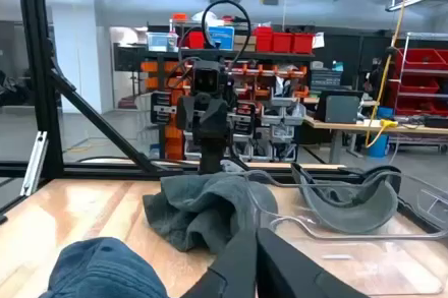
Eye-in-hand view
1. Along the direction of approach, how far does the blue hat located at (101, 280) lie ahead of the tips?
Approximately 116 mm.
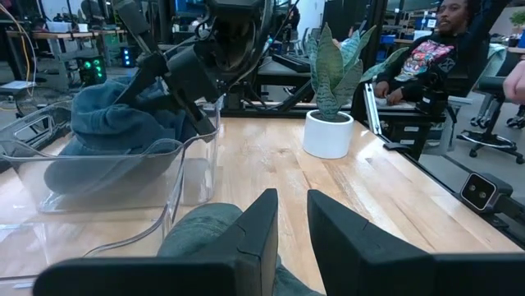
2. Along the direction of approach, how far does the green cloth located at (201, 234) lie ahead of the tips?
Approximately 46 mm.
